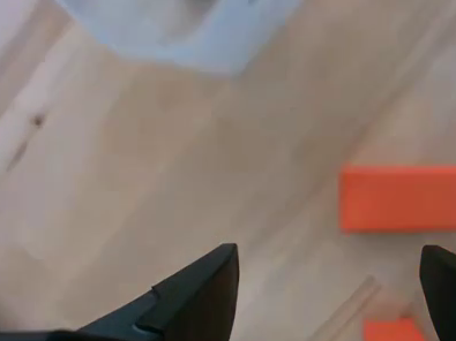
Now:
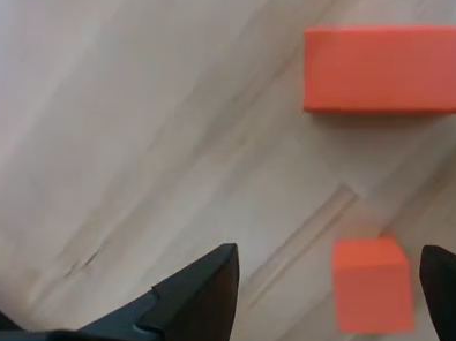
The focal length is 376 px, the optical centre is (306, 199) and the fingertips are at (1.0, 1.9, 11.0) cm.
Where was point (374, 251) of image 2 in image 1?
[397, 331]
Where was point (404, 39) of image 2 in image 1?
[417, 180]
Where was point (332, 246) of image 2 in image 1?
[362, 326]
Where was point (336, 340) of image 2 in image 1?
out of view
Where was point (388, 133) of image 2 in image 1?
[404, 236]
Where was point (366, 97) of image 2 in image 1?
[390, 221]
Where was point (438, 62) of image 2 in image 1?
[444, 195]
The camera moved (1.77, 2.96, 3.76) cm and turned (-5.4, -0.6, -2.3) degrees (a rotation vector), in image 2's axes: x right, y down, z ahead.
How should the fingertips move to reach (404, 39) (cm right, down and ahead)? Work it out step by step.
In image 1: (417, 180)
Lens distortion: small
Corrected for the turn = (417, 180) rotated by (5.4, 0.6, 2.3) degrees = (424, 149)
Disparity in y = 149 - 39 = 110 px
Pixels from centre = 149 - 199 = -50 px
Depth = (focal length * move down - pixels from centre * move ahead) / disparity = (376 * 2.96 - (-50) * 3.76) / 110 = (1112.96 - (-188)) / 110 = 1300.96 / 110 = 11.8 cm
Right of the camera = (x - centre x) * depth / focal length = (404 - 306) * 11.8 / 376 = 3.1 cm
Down from the camera = (y - centre y) * depth / focal length = (39 - 199) * 11.8 / 376 = -5.0 cm
Offset = (right, down, depth) - fingertips = (3.1, -5.0, 11.8) - (1.0, 1.9, 11.0) = (2.1, -6.9, 0.8) cm
Between the fingers? no
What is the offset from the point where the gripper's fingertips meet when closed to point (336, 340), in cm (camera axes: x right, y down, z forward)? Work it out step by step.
In image 1: out of view, so can't triangulate
Depth ≈ 17.2 cm
Right of the camera = (x - centre x) * depth / focal length = (336 - 306) * 17.2 / 376 = 1.4 cm
Down from the camera = (y - centre y) * depth / focal length = (340 - 199) * 17.2 / 376 = 6.4 cm
Offset = (right, down, depth) - fingertips = (1.4, 6.4, 17.2) - (1.0, 1.9, 11.0) = (0.4, 4.5, 6.2) cm
Between the fingers? no
